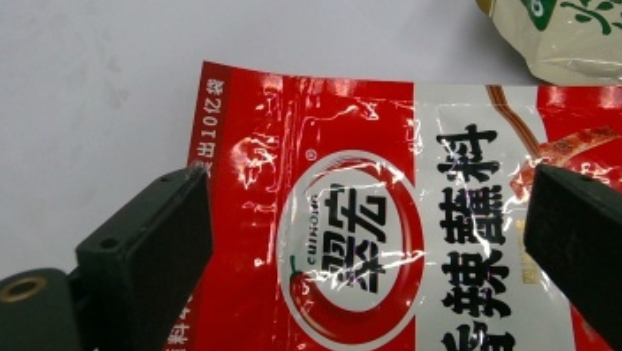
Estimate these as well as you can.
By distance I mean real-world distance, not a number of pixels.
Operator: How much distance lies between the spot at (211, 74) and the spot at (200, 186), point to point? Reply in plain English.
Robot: 103 mm or so.
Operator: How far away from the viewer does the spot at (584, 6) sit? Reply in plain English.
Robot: Looks like 197 mm.
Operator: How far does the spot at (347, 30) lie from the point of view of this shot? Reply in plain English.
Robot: 212 mm.
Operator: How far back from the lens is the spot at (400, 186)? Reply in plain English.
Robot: The depth is 172 mm.
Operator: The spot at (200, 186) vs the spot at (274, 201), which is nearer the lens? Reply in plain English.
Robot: It's the spot at (200, 186).
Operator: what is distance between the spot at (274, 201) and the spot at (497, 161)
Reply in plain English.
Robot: Best guess: 100 mm.
